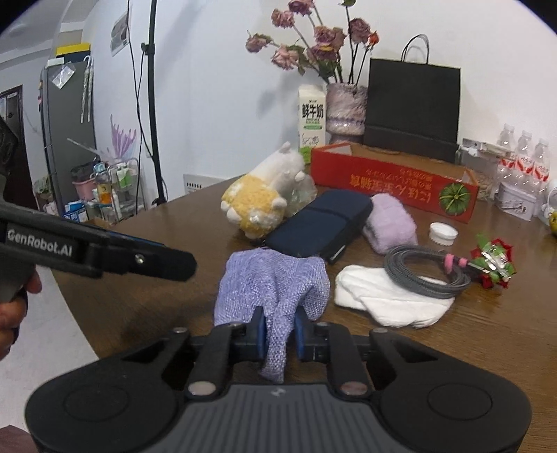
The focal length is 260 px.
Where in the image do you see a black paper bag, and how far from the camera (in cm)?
(414, 108), 50.7 cm

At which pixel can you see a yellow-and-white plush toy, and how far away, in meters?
(261,194), 0.257 meters

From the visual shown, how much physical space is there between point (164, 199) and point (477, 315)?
3.015ft

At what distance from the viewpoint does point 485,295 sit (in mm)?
202

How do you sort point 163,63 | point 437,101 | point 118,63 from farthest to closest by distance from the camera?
point 118,63 > point 163,63 > point 437,101

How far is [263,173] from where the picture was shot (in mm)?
299

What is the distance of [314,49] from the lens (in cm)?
48.5

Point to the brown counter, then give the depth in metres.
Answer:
(139,307), 0.199 metres

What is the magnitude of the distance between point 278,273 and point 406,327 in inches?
4.37

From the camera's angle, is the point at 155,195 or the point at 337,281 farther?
the point at 155,195

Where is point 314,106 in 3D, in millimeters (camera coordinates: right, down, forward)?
(93, -388, 614)

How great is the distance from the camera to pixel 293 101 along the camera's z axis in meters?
0.793

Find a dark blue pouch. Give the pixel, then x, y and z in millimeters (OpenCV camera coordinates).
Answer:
(320, 223), at (42, -29, 262)

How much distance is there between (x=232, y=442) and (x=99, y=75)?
8.717ft

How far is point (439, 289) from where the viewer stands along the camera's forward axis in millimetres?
187

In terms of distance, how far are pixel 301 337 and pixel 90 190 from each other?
233.3 cm

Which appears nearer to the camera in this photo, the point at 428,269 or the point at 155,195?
the point at 428,269

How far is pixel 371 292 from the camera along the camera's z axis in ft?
0.659

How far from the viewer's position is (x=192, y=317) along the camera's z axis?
0.632 ft

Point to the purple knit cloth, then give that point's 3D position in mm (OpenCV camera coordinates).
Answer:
(274,282), at (-3, 18, 144)

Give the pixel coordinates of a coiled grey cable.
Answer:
(424,272)

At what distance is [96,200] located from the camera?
1.665 meters

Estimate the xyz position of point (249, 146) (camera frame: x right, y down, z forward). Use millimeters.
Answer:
(-122, -423, 982)
